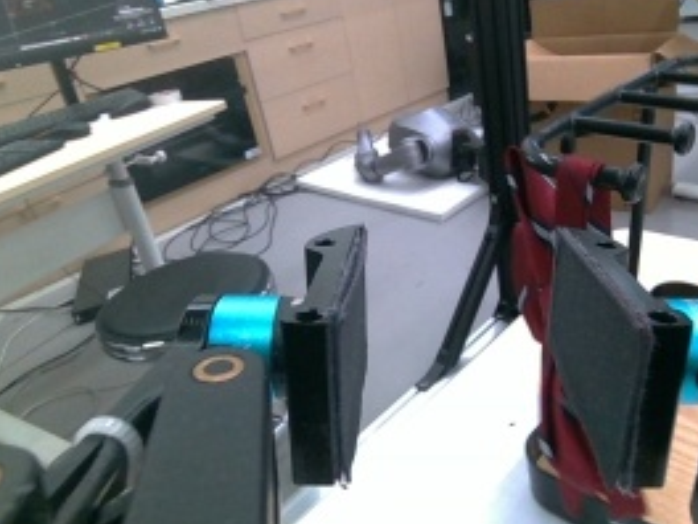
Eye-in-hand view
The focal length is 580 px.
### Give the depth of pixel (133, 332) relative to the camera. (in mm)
about 982 millimeters

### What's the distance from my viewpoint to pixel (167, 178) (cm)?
about 247.1 centimeters

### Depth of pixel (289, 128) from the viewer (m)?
about 2.775 meters

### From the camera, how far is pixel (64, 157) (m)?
about 1.217 meters

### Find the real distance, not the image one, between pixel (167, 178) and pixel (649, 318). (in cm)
about 255.1 centimeters

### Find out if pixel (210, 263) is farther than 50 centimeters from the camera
yes

